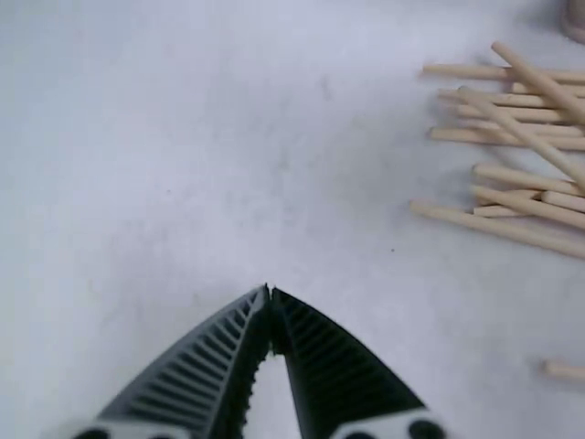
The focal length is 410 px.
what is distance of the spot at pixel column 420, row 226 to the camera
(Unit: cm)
Roughly 17 centimeters.
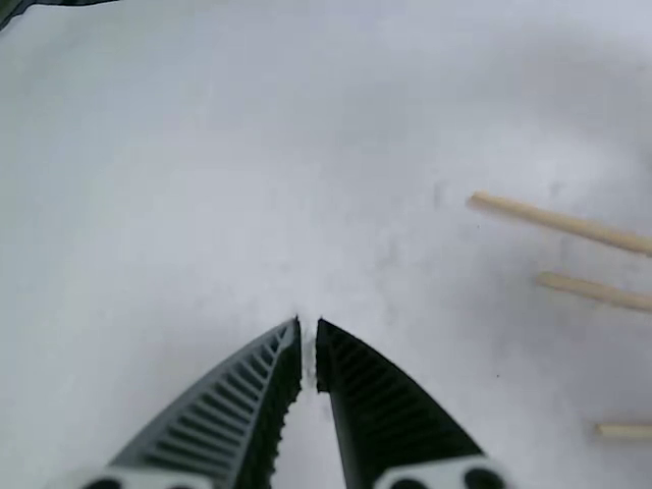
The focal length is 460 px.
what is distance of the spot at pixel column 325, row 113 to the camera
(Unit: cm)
Roughly 25 centimeters.
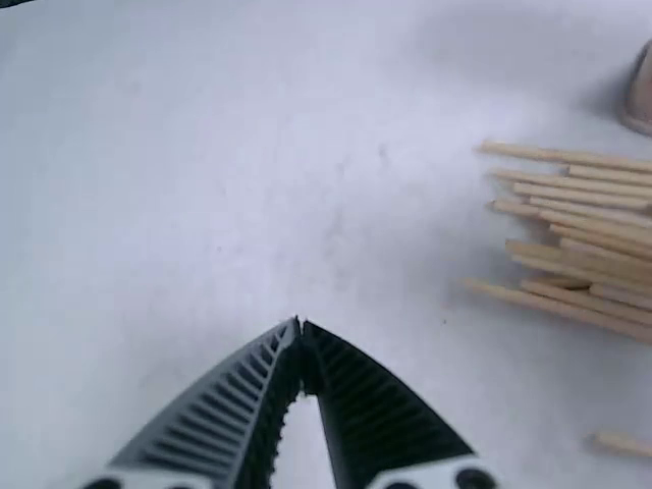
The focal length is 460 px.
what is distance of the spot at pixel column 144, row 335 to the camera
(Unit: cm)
Roughly 22 centimeters.
